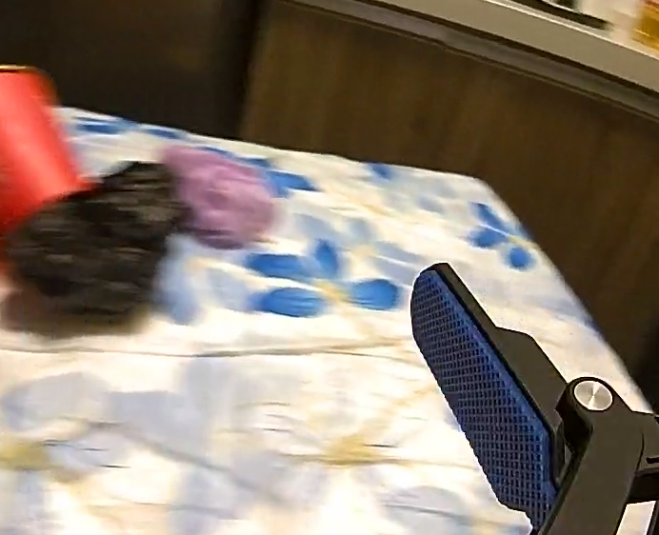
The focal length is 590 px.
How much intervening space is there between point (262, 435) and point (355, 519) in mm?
56

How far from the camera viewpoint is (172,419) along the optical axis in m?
0.239

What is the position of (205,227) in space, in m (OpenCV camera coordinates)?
(-0.077, -0.024, 0.354)

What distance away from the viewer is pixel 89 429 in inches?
8.63

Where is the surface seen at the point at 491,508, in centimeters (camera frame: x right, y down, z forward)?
(8.0, 11.4, 24.6)

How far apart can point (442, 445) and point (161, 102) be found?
2.627 ft

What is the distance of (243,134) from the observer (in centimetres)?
103.2

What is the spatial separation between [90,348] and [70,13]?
2.756ft

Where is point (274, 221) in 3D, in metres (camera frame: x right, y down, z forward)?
(-0.036, -0.030, 0.376)

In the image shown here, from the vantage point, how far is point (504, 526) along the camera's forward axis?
0.784 ft

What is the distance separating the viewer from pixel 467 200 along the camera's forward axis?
0.554 metres

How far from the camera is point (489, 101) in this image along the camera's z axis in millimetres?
875

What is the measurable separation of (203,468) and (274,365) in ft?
0.240

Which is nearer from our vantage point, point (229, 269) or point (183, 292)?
point (183, 292)

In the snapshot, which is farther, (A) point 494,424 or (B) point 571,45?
(B) point 571,45

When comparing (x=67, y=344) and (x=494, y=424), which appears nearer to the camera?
(x=494, y=424)

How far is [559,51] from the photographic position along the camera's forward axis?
795mm

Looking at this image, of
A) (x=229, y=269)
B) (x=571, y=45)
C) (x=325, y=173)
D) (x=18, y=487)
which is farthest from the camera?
(x=571, y=45)

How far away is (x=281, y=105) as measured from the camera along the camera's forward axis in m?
0.980

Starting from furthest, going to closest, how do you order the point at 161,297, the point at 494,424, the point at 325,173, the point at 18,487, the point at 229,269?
1. the point at 325,173
2. the point at 229,269
3. the point at 161,297
4. the point at 18,487
5. the point at 494,424

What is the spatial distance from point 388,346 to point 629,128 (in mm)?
724

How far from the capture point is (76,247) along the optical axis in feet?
0.782

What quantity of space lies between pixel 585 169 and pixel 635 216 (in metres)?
0.129
